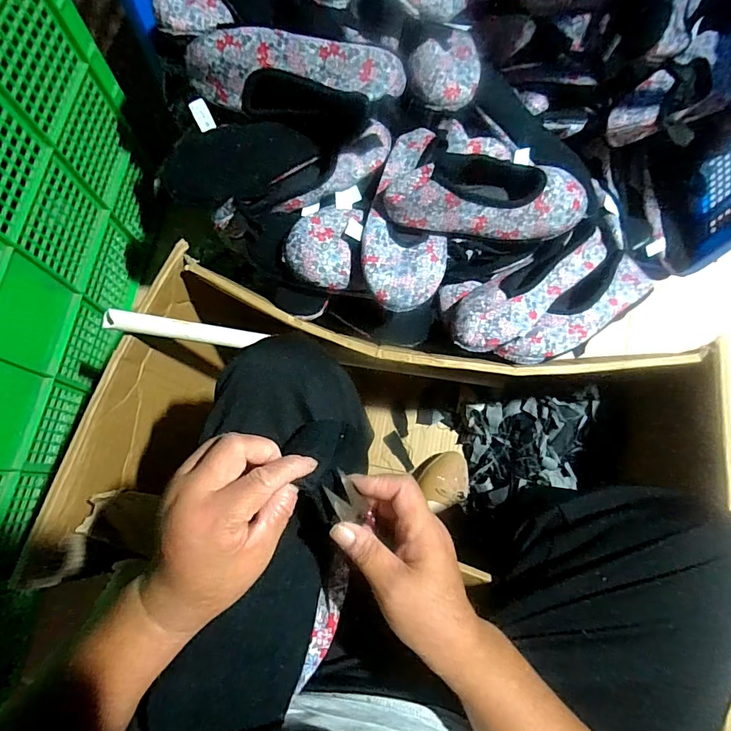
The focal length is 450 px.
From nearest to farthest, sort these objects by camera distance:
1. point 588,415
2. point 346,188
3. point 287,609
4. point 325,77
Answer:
1. point 287,609
2. point 325,77
3. point 346,188
4. point 588,415

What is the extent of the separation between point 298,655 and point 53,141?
72.7 centimetres

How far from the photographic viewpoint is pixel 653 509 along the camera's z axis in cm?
43.8

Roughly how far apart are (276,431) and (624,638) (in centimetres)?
35.5

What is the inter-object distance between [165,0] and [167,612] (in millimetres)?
659

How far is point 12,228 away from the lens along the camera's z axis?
0.590 metres

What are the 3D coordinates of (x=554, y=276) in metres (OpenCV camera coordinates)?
(0.253, -0.120, 0.604)

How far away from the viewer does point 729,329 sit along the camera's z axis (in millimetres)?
1373

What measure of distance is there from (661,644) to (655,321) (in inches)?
57.38

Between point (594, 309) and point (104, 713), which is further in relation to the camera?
point (594, 309)

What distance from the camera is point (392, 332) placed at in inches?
25.47

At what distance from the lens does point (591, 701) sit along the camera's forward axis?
1.270 feet

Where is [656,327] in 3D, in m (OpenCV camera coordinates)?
(1.019, -0.134, 1.574)

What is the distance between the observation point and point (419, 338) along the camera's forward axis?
0.651 meters

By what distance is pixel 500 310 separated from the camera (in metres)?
0.583

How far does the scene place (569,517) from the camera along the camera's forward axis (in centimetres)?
48.8

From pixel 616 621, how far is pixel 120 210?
94.0cm

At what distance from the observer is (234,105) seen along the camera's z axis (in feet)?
1.826

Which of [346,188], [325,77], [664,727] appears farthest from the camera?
[346,188]

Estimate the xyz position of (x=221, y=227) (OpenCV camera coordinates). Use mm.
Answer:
(-192, -185, 600)

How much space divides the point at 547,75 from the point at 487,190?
0.250 meters

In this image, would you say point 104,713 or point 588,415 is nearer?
point 104,713

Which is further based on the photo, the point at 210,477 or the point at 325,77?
the point at 325,77
